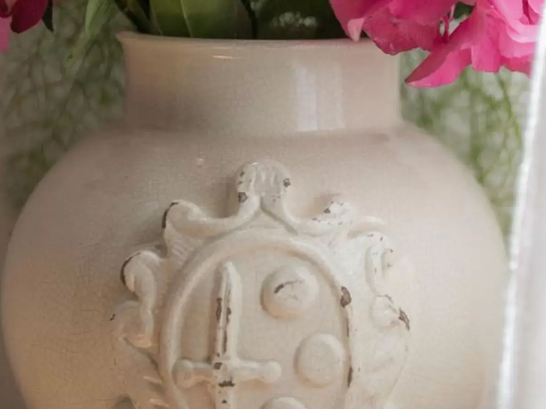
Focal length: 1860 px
Please estimate the real-world length of the vase neck, taking its longest visible dimension. Answer: Around 0.108m.
What's the depth to the vase neck? Answer: Around 0.742m.
